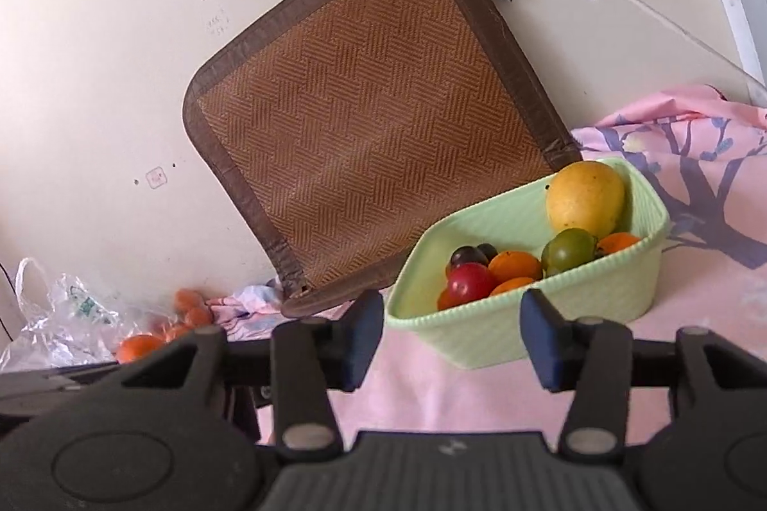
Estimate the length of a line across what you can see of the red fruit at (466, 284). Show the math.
Physical size ~ 2.8 cm
Edges: (449, 293), (490, 272)
Size in the image = sqrt((490 - 449)**2 + (293 - 272)**2) = 46 px
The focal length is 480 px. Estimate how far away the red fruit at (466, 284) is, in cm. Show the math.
Depth = focal length * physical size / size in the image = 480 * 2.8 / 46 = 29.2 cm
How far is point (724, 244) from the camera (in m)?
0.270
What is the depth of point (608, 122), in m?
0.511
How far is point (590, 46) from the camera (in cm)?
50.7
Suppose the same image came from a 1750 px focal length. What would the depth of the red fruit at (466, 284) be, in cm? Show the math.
Depth = focal length * physical size / size in the image = 1750 * 2.8 / 46 = 106.5 cm
